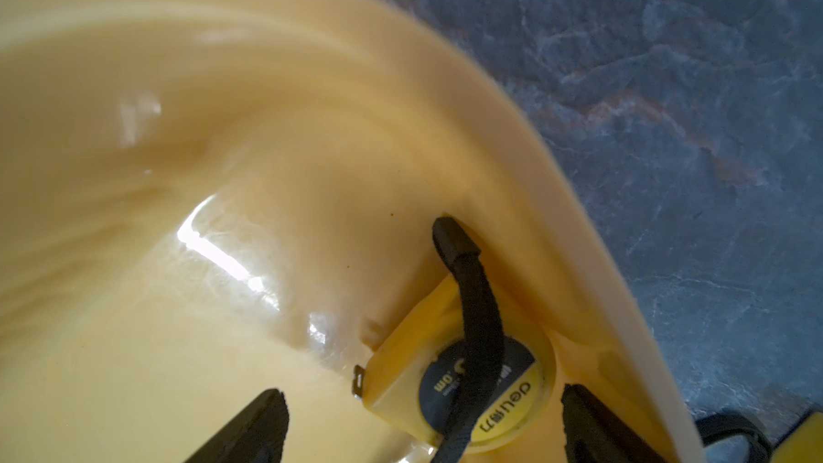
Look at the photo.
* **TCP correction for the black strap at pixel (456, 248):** 1.0 centimetres right, then 4.4 centimetres up
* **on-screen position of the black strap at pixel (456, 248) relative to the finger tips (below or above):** above
